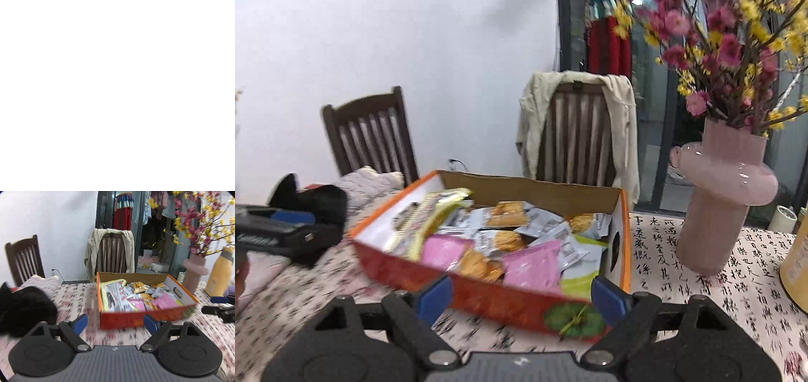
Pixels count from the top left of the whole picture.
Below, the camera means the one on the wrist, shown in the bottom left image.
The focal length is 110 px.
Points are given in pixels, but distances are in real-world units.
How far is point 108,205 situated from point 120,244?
2.777ft

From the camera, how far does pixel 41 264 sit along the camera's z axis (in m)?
0.780

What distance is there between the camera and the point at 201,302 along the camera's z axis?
401mm

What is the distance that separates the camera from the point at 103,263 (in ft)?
3.811

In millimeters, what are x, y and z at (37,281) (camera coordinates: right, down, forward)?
(-369, -36, 419)

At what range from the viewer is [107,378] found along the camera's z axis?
0.037 m

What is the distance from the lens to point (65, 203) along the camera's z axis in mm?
1050

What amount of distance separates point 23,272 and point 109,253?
0.844 metres

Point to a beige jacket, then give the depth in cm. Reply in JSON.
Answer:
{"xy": [91, 249], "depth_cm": 104.9}

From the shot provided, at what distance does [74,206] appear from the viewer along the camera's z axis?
3.745 feet

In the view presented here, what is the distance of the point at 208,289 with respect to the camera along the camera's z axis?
470 millimetres

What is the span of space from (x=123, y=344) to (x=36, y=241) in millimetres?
969

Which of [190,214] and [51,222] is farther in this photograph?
[51,222]

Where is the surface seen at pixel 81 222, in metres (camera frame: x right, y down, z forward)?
(-0.489, -0.939, 1.312)

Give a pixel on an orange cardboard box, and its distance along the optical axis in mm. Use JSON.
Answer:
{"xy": [126, 320], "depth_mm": 253}

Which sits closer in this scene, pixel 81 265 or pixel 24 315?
pixel 24 315

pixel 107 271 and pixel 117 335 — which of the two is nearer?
pixel 117 335

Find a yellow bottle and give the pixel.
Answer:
(217,275)

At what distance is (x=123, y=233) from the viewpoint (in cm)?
102.9

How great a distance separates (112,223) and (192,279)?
3.573 ft
